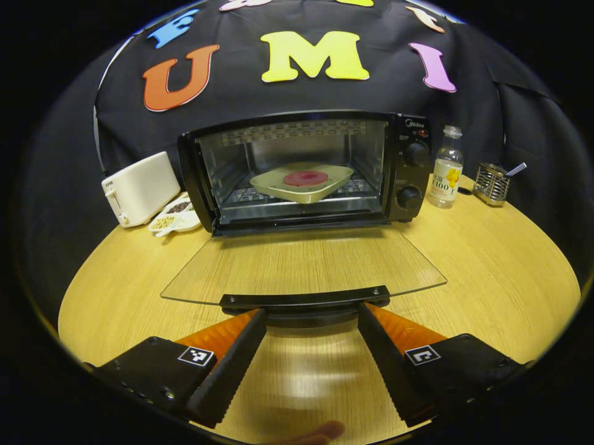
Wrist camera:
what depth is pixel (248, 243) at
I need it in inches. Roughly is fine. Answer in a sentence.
Seen from the camera, pixel (248, 243) lies at a depth of 12 inches.
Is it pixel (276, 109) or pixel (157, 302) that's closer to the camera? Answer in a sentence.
Between pixel (276, 109) and pixel (157, 302), the lens is nearest to pixel (157, 302).
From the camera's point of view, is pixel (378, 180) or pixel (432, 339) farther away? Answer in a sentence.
Of pixel (432, 339) and pixel (378, 180), the camera is farther from pixel (378, 180).
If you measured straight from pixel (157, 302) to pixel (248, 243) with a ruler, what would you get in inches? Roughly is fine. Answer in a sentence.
Pixel (157, 302) and pixel (248, 243) are 7 inches apart.
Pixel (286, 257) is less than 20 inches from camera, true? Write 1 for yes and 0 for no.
1
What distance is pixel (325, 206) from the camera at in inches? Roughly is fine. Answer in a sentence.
Along the camera's viewing axis, pixel (325, 206) is 12 inches out.
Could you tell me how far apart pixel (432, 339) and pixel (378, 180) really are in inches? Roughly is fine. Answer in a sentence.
The Euclidean distance from pixel (432, 339) to pixel (378, 180) measures 9 inches.
